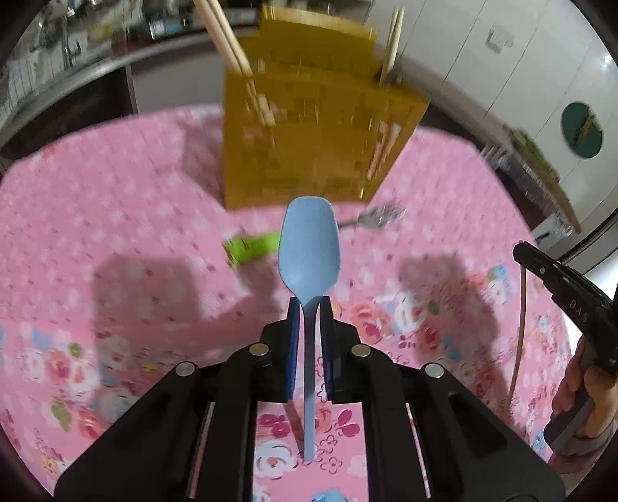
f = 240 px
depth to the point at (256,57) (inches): 6.0
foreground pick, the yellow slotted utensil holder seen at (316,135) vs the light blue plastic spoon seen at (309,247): light blue plastic spoon
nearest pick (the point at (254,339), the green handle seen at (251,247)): point at (254,339)
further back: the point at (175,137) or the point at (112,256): point at (175,137)
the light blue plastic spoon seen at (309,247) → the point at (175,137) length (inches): 9.4
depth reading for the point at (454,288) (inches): 8.8
